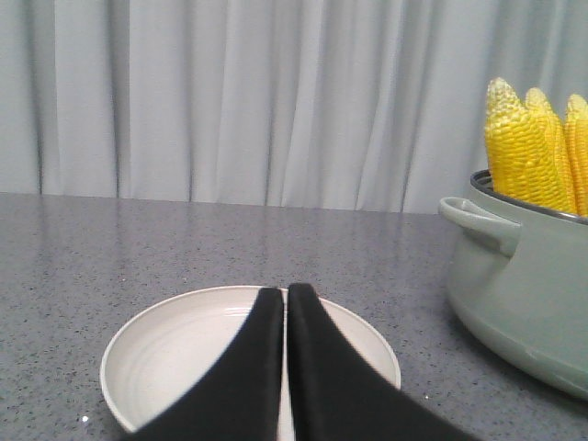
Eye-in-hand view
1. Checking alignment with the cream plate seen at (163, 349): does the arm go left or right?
Left
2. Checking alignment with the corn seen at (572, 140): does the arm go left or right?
Right
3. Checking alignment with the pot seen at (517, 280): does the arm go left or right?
Right
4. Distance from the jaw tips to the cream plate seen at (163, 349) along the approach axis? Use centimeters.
17.1 centimeters
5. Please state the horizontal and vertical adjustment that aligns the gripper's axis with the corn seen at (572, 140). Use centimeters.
Right by 28.7 centimeters, then down by 3.7 centimeters
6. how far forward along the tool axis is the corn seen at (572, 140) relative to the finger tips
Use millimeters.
333 millimeters
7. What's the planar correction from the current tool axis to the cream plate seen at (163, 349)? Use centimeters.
Left by 8.5 centimeters, then down by 15.1 centimeters
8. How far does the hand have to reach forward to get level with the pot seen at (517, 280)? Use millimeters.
180 millimeters
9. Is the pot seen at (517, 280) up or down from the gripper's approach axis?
Down
